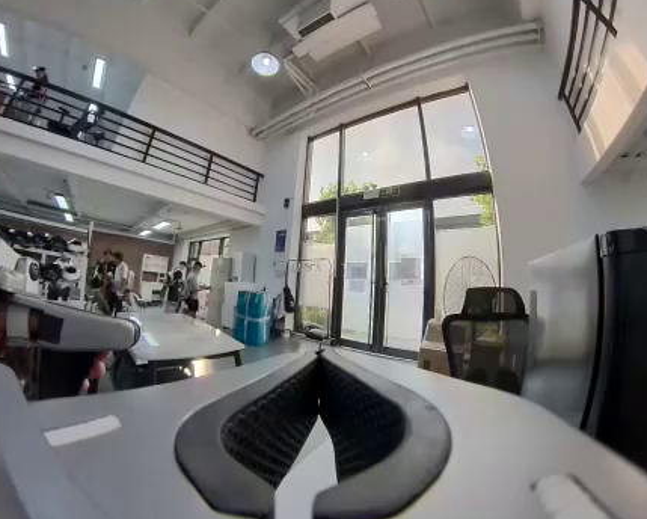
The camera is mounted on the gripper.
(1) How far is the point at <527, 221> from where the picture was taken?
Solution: 2.19 meters.
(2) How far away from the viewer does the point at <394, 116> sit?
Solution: 3.68 meters.
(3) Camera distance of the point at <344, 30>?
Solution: 2.63 meters.
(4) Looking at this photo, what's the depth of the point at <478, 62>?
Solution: 2.47 meters.
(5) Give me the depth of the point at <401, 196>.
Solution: 3.45 meters.
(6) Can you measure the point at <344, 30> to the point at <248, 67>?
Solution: 2.34 meters.
